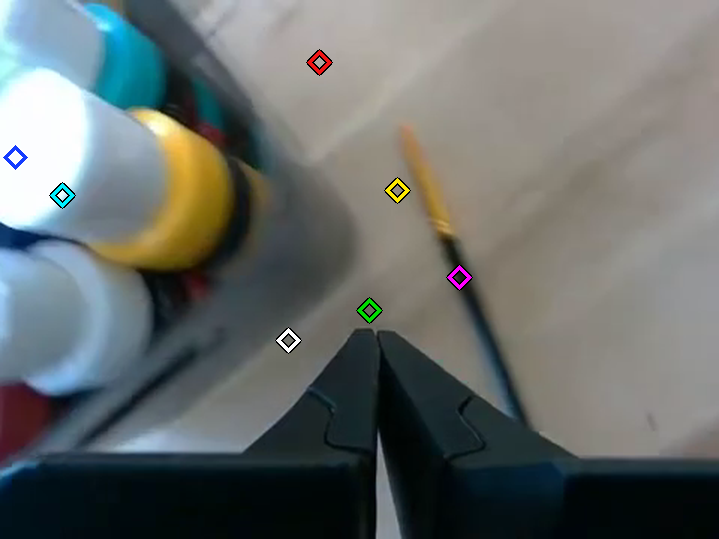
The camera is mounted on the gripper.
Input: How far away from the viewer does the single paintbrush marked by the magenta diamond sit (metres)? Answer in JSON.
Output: {"result_m": 0.159}
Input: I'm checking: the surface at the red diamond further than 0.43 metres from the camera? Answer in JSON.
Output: {"result": false}
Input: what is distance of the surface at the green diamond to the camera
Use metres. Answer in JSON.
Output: {"result_m": 0.165}
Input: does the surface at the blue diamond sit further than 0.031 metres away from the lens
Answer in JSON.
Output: {"result": true}
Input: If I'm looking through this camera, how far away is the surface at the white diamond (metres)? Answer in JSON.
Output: {"result_m": 0.172}
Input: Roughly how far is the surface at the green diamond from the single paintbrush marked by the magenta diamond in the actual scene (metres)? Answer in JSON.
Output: {"result_m": 0.032}
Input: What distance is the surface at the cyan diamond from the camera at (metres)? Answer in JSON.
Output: {"result_m": 0.075}
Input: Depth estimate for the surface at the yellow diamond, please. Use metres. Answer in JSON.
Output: {"result_m": 0.167}
